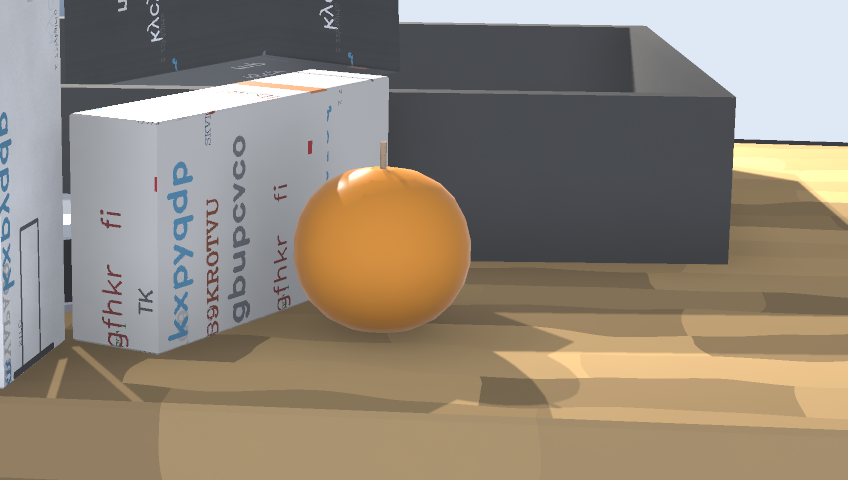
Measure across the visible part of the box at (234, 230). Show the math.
Physical size ≈ 9.3 cm
Edge pixels: (208, 88), (251, 320)
Size in the image = √((251 - 208)² + (320 - 88)²) = 236 px
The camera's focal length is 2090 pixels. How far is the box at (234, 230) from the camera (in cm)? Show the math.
Depth = focal length · physical size / size in the image = 2090 · 9.3 / 236 = 82.4 cm
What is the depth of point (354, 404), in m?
0.70
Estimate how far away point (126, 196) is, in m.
0.76
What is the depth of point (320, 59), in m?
1.02
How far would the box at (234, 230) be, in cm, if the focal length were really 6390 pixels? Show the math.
Depth = focal length · physical size / size in the image = 6390 · 9.3 / 236 = 251.8 cm
